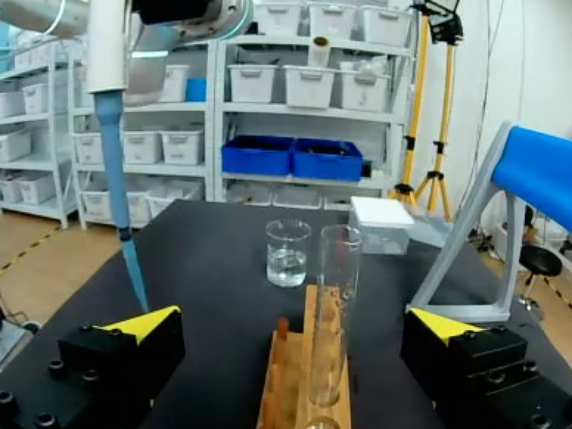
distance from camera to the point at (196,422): 0.8 feet
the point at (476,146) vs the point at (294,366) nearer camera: The point at (294,366)
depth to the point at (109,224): 7.4 feet
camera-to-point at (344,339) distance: 0.5 feet
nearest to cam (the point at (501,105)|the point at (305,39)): The point at (305,39)
